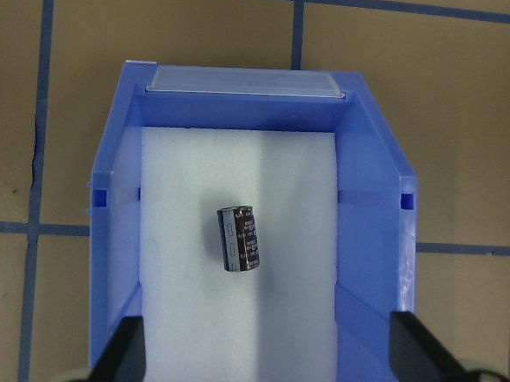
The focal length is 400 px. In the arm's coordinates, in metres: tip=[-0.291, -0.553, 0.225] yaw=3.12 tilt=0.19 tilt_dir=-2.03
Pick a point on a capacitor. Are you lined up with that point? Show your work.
Capacitor: pixel (236, 221)
Spot straight below the gripper: (232, 261)
Offset right in the picture ≈ 0.003 m
Offset up in the picture ≈ 0.034 m
Picture right, in the arm's axes = (cos(yaw), sin(yaw)) = (cos(3.12), sin(3.12)) = (-1.000, 0.022)
Picture up, in the arm's axes = (-sin(yaw), cos(yaw)) = (-0.022, -1.000)
Move = offset right · picture right + offset up · picture up = 0.003 · (-1.000, 0.022) + 0.034 · (-0.022, -1.000) = (-0.004, -0.034) m
Goal = tip + move = (-0.291, -0.553) + (-0.004, -0.034) = (-0.295, -0.587) m
Length of the move = √((-0.004)² + (-0.034)²) = 0.034 m
Lined up (within 0.02 m)? 0.034 ≥ 0.02, so no
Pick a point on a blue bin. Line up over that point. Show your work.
Blue bin: pixel (159, 95)
Spot straight below the gripper: (232, 261)
Offset right in the picture ≈ -0.058 m
Offset up in the picture ≈ 0.135 m
Picture right, in the arm's axes = (cos(yaw), sin(yaw)) = (cos(3.12), sin(3.12)) = (-1.000, 0.022)
Picture up, in the arm's axes = (-sin(yaw), cos(yaw)) = (-0.022, -1.000)
Move = offset right · picture right + offset up · picture up = -0.058 · (-1.000, 0.022) + 0.135 · (-0.022, -1.000) = (0.055, -0.136) m
Goal = tip + move = (-0.291, -0.553) + (0.055, -0.136) = (-0.236, -0.689) m
Length of the move = √(0.055² + (-0.136)²) = 0.147 m
Lined up to begin with (within 0.02 m)? 0.147 ≥ 0.02, so no
